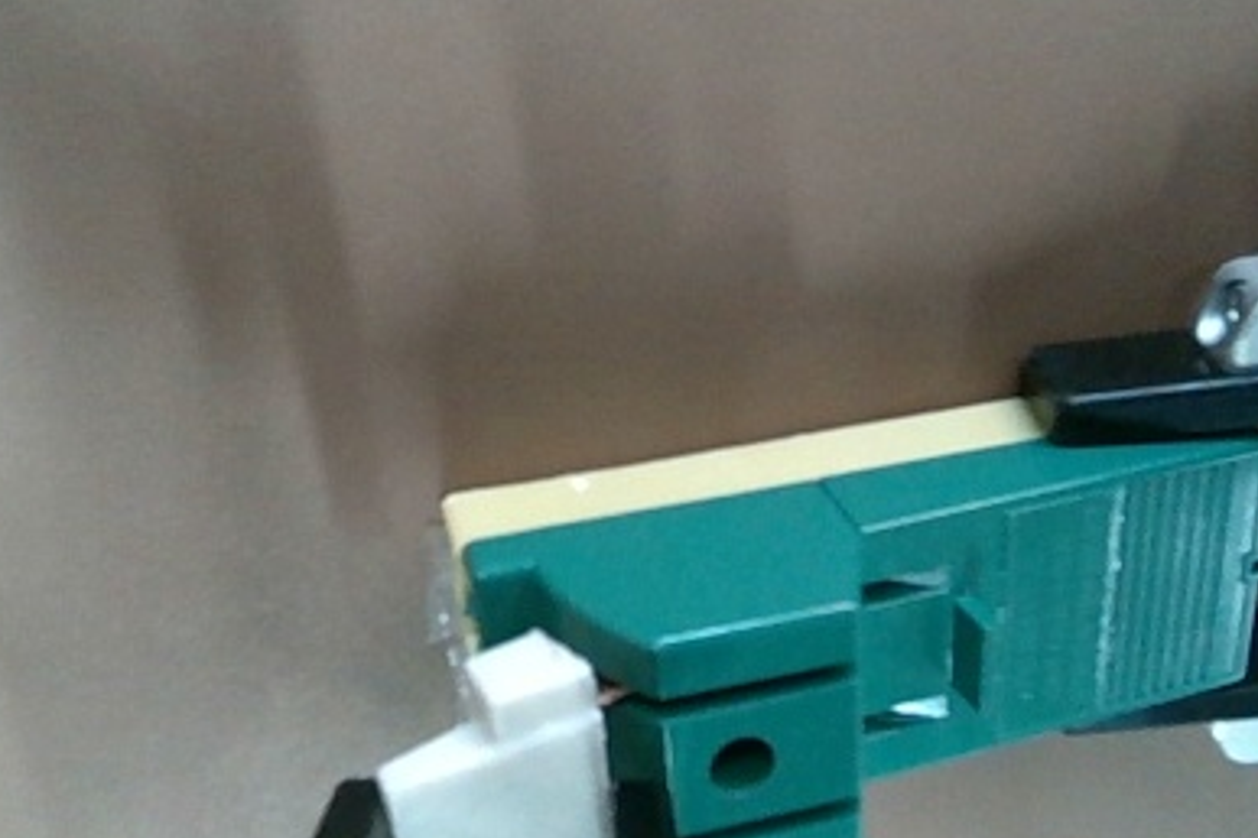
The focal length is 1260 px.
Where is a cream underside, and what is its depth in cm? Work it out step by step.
Pixel: (739, 475)
Endpoints: (448, 526), (1028, 410)
Size in the image = sqrt((1028 - 448)**2 + (526 - 410)**2) = 591 px
Actual size ~ 9.0 cm
Depth = focal length * actual size / size in the image = 1260 * 9.0 / 591 = 19.2 cm
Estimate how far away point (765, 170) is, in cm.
17.9
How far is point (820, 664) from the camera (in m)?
0.157
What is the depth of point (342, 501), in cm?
18.5
